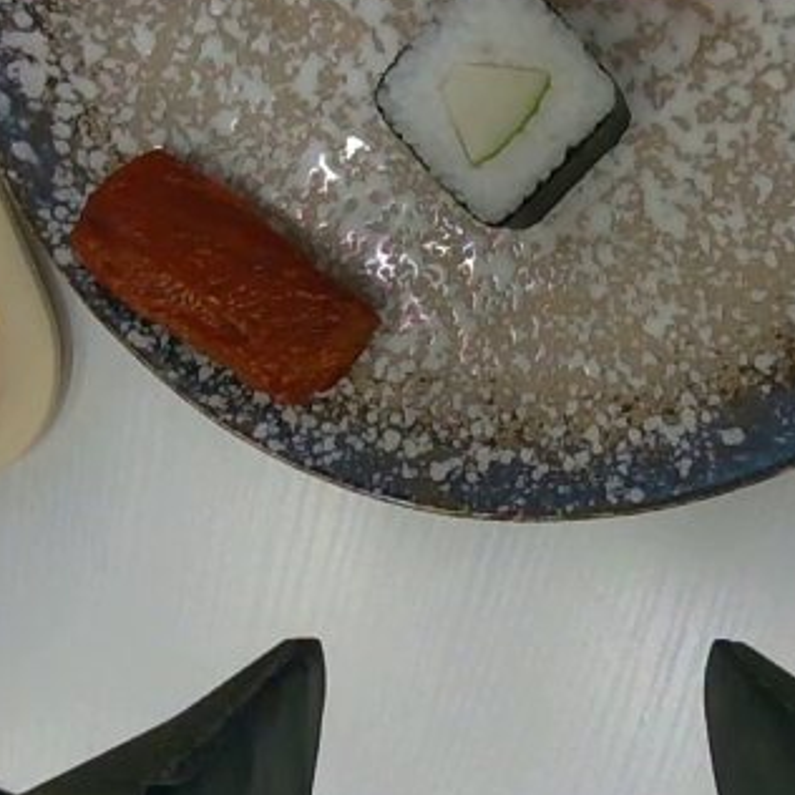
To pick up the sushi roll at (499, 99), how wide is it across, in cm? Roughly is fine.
4 cm
